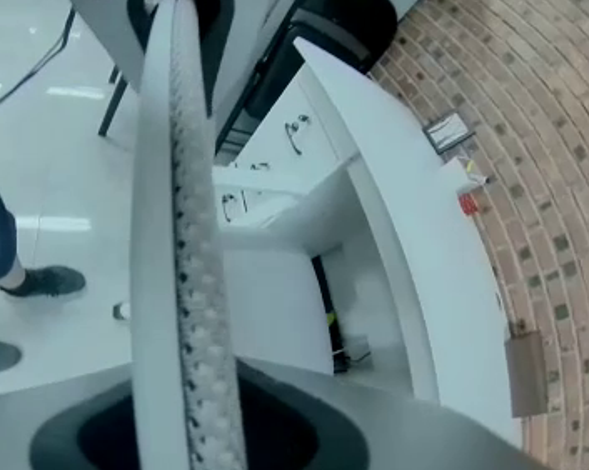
**Question:** In terms of depth, which comes first from the camera: point column 381, row 139 or point column 110, row 104?
**Answer:** Point column 381, row 139.

**Question:** What distance separates point column 259, row 69 from the camera?
**Answer:** Approx. 827 mm.

**Question:** What distance separates point column 286, row 162 from the camera?
**Answer:** Approx. 679 mm.

**Question:** Compare the depth of point column 389, row 334 and point column 59, row 224; which is closer to the camera?
**Answer:** Point column 59, row 224.

**Question:** depth from camera for point column 39, row 172
**Answer:** Approx. 595 mm.

**Question:** Judging from the image, how far is point column 110, row 104 from point column 39, row 172?
**Answer:** Approx. 396 mm.

**Question:** Estimate, in the real 3D scene, the distance from point column 59, row 224 to point column 381, row 139.
**Answer:** Approx. 987 mm.

